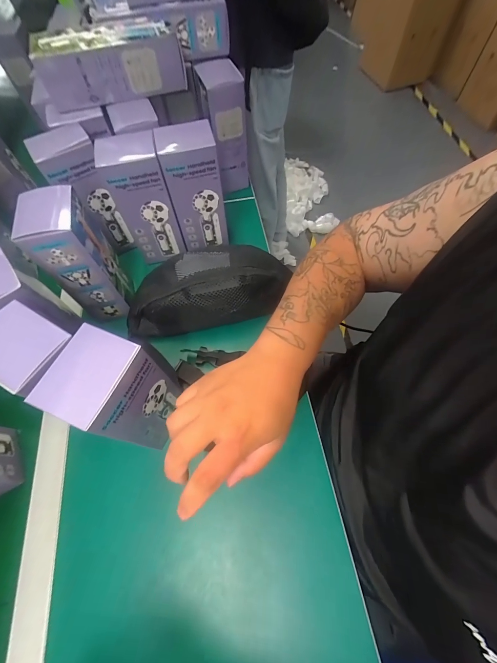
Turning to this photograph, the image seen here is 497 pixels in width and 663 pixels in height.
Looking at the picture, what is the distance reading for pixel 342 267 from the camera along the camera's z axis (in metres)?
0.364

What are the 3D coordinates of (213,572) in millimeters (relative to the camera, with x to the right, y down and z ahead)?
(-41, 284, 337)

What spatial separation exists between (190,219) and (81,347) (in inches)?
12.08

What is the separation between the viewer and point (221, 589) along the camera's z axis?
1.082 ft

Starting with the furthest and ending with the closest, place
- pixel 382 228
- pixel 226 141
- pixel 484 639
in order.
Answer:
pixel 226 141, pixel 382 228, pixel 484 639

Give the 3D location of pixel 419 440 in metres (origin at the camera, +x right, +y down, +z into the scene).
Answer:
(0.145, 0.092, 0.242)

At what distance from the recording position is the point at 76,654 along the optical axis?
0.298 metres

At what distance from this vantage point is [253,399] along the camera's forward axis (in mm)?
264

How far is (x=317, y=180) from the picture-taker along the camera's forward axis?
170.8cm

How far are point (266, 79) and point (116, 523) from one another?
3.153 feet

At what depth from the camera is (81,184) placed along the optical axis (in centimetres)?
42.6

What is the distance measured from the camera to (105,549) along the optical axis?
0.365 meters

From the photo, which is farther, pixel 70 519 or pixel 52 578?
pixel 70 519

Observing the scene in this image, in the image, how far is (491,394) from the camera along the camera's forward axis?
0.657ft

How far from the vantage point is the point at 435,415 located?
0.761 ft

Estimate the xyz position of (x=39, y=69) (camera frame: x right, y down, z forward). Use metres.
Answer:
(-0.281, -0.351, 0.383)

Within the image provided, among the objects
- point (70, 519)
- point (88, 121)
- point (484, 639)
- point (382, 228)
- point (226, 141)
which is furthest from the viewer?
point (226, 141)

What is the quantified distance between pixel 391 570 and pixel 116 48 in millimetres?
707

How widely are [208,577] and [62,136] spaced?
2.020ft

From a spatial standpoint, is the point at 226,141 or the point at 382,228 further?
the point at 226,141

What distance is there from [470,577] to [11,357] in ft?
1.312

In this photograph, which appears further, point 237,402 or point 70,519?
point 70,519

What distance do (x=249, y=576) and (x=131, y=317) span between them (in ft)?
1.229
